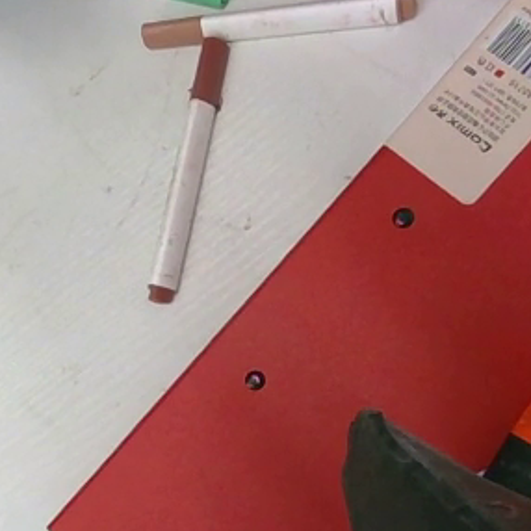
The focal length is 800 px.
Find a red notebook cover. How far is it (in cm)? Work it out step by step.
Pixel: (414, 314)
Opposite edges: (327, 209), (518, 412)
Span in the image = sqrt((518 - 327)^2 + (412 - 209)^2) = 279 px
Actual span ≈ 10.5 cm
Depth = focal length * actual span / span in the image = 800 * 10.5 / 279 = 30.1 cm
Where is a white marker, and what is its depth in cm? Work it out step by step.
Pixel: (212, 52)
Opposite edges: (161, 304), (218, 39)
Span in the image = sqrt((218 - 161)^2 + (304 - 39)^2) = 271 px
Actual span ≈ 12.3 cm
Depth = focal length * actual span / span in the image = 800 * 12.3 / 271 = 36.3 cm
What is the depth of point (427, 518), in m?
0.104
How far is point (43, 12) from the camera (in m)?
0.409
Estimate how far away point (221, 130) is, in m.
0.363
